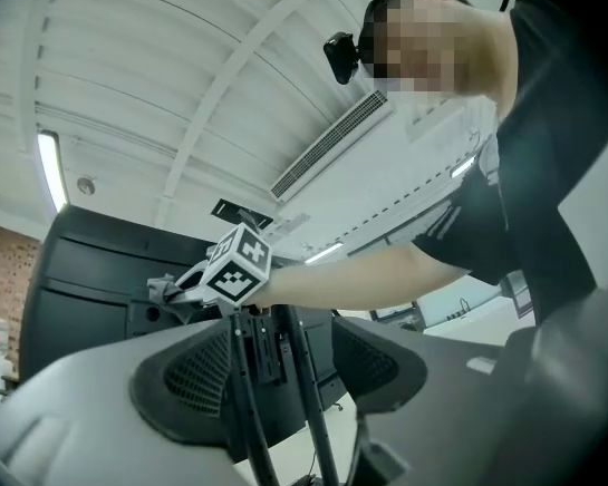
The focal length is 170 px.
Question: What distance separates the spot at (192, 182) from the camera?
(A) 1.56 m
(B) 0.72 m
(C) 3.39 m
Answer: (A)

Question: Nearer to camera: the spot at (273, 98), or the spot at (327, 242)?
(A) the spot at (327, 242)
(B) the spot at (273, 98)
Answer: (B)

Question: Tell me the distance from the camera to the spot at (328, 219).
(A) 3.13 m
(B) 1.10 m
(C) 1.86 m
(D) 5.28 m
Answer: (A)

Question: Is the spot at (186, 163) farther from the camera than the spot at (337, 282), or is it the other way around?
(A) the spot at (186, 163)
(B) the spot at (337, 282)
Answer: (A)

Question: How far is the spot at (277, 231) from me, looking through this camera?
(A) 2.92 m
(B) 5.51 m
Answer: (A)

